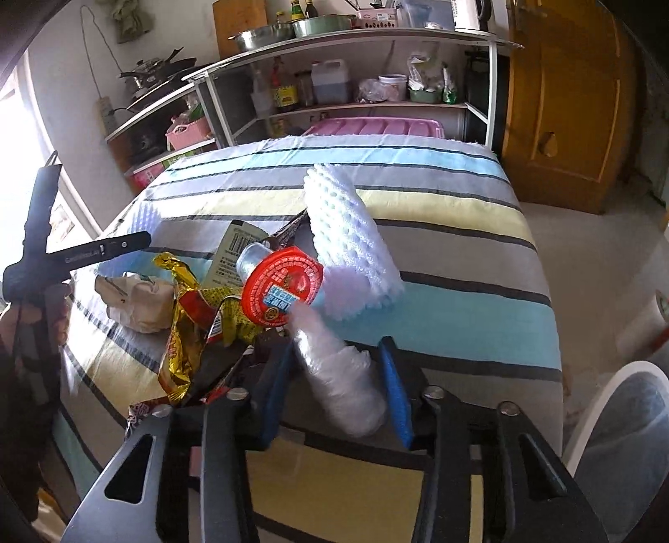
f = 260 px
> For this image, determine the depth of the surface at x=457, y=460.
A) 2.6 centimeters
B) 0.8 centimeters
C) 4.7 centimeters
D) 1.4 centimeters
C
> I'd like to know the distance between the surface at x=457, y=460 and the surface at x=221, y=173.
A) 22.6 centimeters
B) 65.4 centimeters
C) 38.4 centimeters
C
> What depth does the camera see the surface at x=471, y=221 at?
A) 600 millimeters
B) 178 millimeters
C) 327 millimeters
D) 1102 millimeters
B
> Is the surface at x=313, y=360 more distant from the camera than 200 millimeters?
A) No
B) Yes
A
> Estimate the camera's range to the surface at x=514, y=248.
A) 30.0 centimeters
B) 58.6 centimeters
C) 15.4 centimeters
C
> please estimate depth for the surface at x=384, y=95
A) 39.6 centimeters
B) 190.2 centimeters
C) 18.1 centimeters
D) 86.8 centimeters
D
